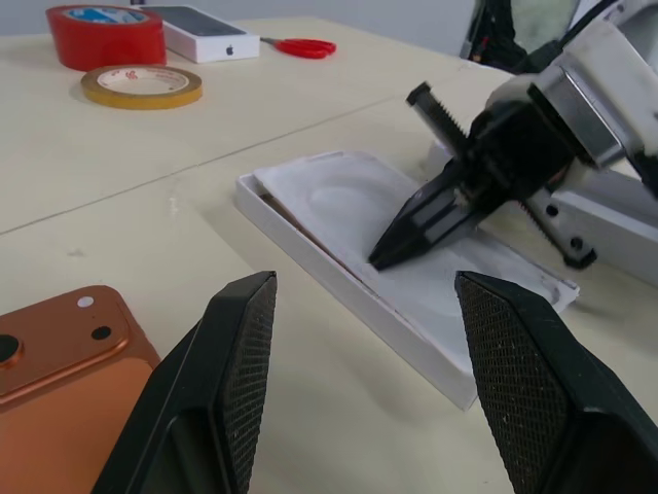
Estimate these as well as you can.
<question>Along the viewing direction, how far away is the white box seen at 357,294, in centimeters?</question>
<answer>18.9 centimeters</answer>
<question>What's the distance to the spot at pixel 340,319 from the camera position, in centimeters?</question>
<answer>18.7 centimeters</answer>
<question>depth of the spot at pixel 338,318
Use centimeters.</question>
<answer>18.7 centimeters</answer>
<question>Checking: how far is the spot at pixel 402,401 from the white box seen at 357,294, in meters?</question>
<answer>0.052 meters</answer>
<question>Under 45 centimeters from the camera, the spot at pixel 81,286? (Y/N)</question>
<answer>Y</answer>
